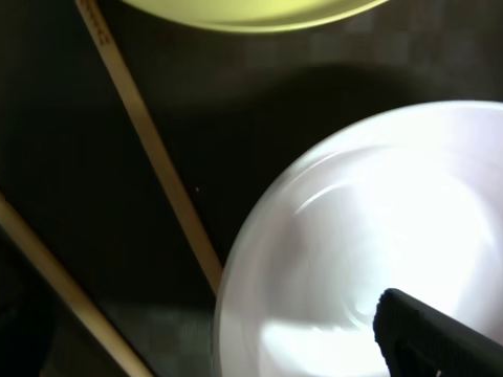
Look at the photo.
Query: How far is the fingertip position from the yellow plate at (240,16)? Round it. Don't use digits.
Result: Ten centimetres
